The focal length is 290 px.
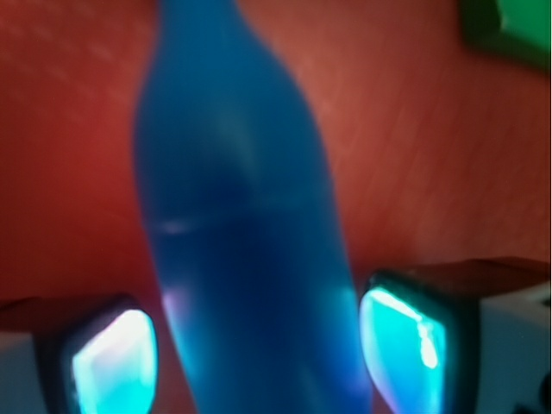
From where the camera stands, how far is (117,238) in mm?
70

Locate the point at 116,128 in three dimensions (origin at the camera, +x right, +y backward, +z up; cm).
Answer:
(-3.5, -6.7, 2.0)

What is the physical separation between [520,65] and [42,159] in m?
0.130

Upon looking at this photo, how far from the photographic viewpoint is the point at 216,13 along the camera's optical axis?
0.065 meters

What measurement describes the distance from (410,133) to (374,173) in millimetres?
14

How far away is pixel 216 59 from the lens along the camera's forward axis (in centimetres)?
6.6

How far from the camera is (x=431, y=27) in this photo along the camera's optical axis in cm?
6.8

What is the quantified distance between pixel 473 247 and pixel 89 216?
4.09 inches

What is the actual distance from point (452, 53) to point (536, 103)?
32 millimetres

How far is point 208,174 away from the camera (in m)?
0.069

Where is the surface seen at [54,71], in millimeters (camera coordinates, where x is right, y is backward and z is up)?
(-50, -64, 34)

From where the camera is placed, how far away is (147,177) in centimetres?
6.9

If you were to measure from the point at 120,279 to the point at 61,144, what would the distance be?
37 millimetres

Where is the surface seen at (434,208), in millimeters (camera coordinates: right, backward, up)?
(46, -75, 1)

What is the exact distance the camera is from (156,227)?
0.071 metres

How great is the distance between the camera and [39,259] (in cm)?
7.0

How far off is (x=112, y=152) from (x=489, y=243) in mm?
105

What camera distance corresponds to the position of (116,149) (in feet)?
0.221
